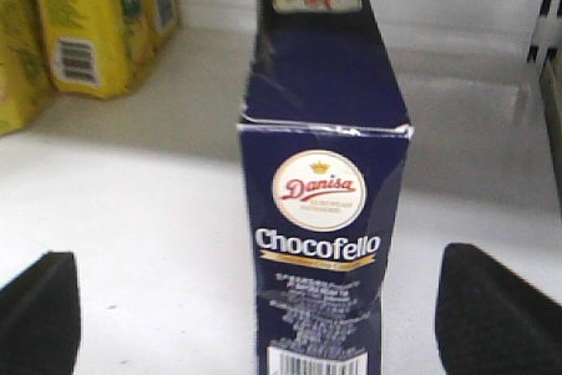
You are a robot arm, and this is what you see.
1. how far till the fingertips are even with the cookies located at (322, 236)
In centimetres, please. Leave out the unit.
4.4
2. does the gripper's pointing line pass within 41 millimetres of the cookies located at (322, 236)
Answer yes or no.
Yes
